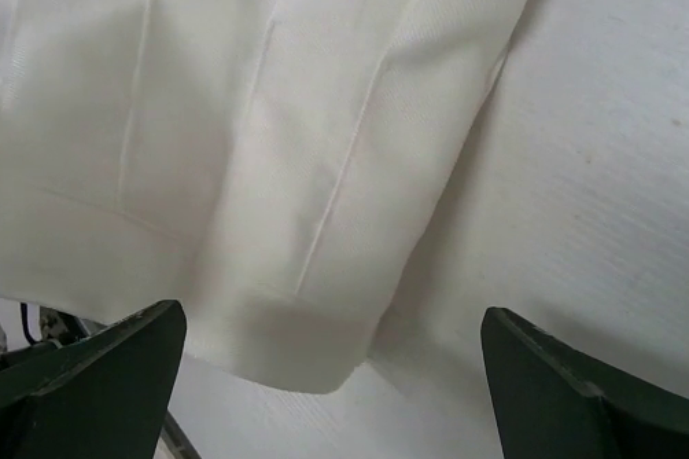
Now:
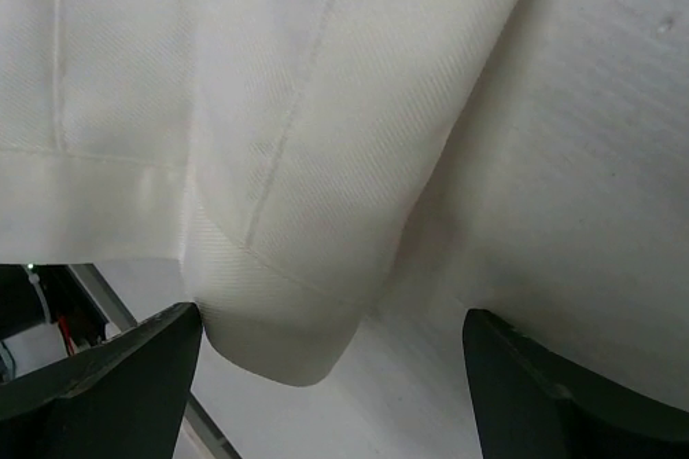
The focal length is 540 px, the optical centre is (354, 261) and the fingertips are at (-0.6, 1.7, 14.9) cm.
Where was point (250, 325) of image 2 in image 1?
[263, 342]
